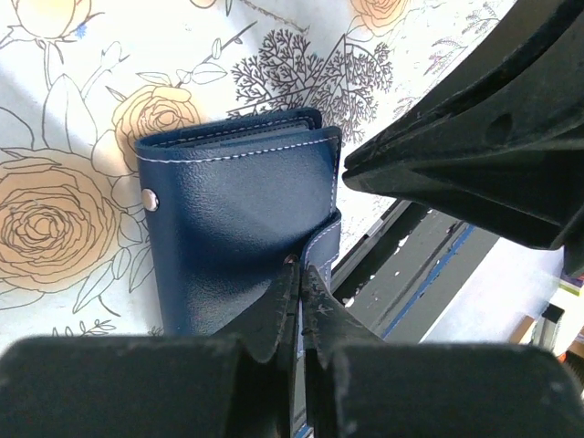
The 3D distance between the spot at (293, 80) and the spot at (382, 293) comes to 15.7 centimetres.
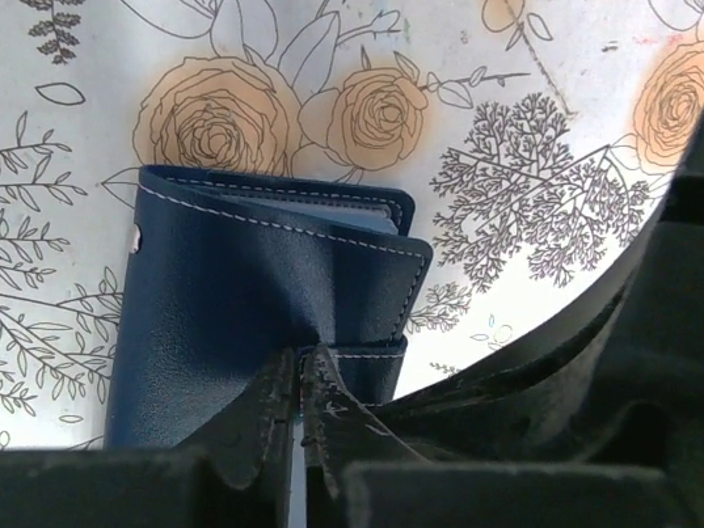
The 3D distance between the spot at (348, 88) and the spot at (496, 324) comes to 9.6 centimetres.
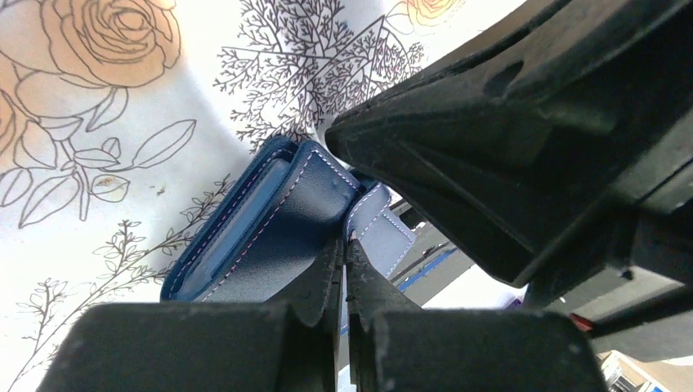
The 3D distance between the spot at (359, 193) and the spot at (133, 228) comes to 8.1 centimetres.
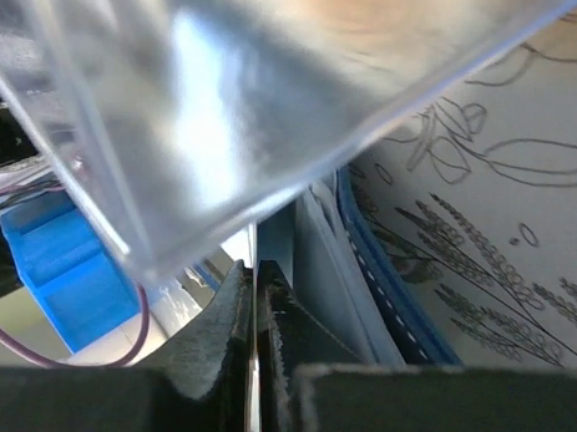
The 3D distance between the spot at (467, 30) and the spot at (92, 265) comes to 74.5 centimetres.
